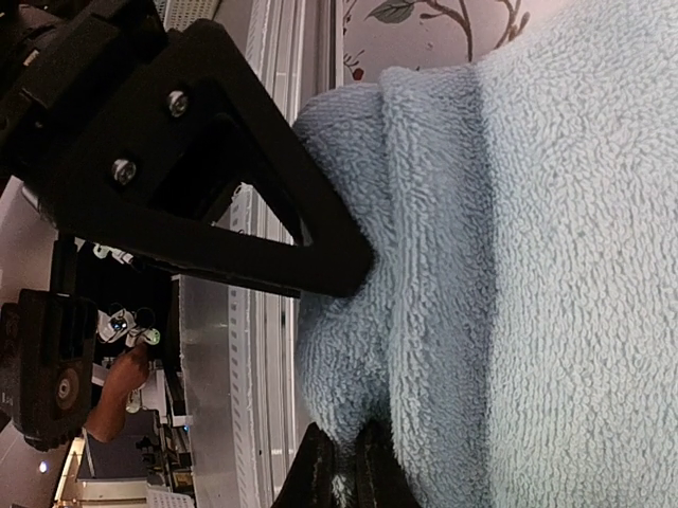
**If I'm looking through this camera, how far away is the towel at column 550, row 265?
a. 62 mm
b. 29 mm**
a.

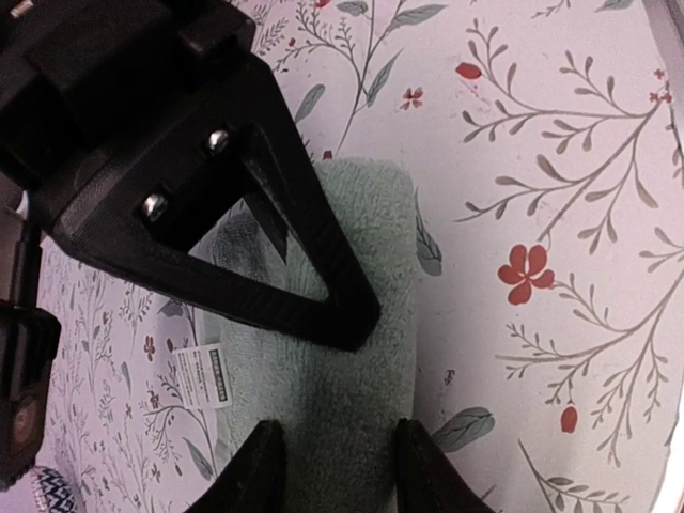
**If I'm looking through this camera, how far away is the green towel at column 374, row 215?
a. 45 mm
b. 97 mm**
b.

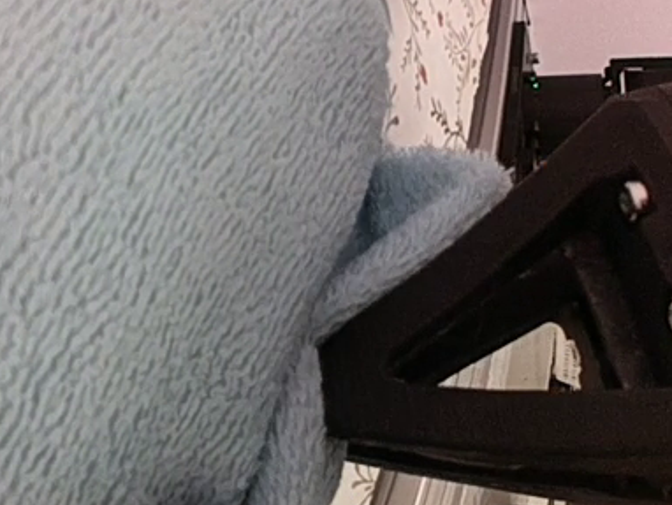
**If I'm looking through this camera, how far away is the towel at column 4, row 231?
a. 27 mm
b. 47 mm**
b.

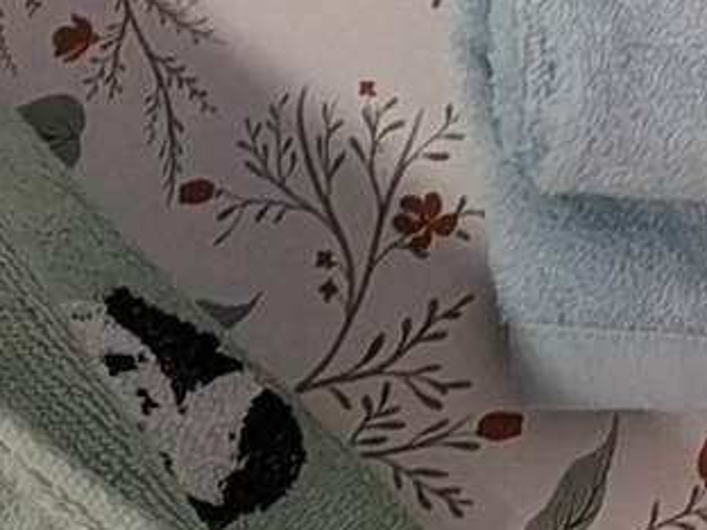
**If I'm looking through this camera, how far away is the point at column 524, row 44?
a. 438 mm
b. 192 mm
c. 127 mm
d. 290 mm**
c.

